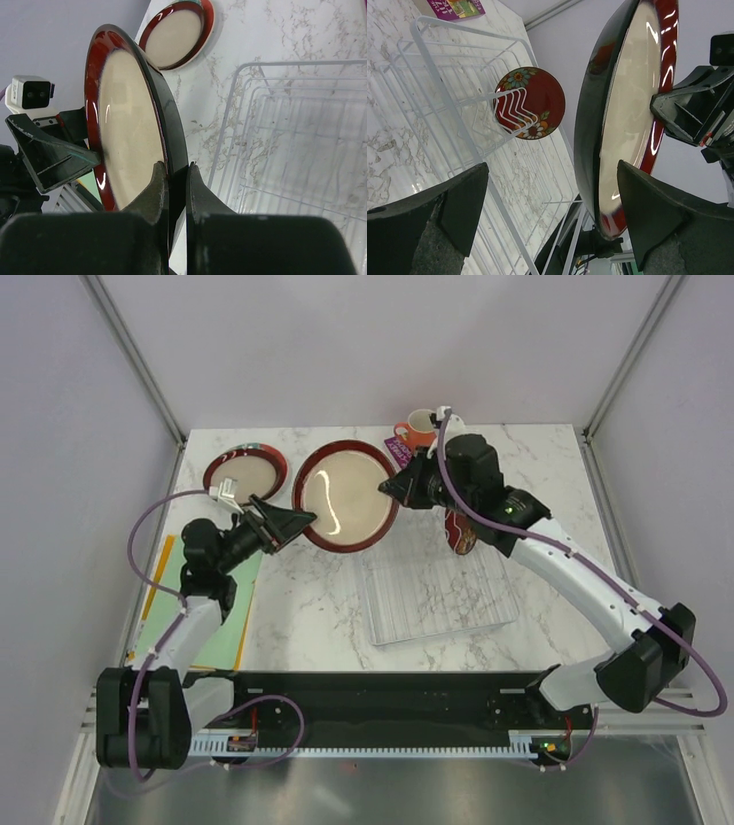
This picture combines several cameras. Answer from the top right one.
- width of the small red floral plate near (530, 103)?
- 0.154 meters
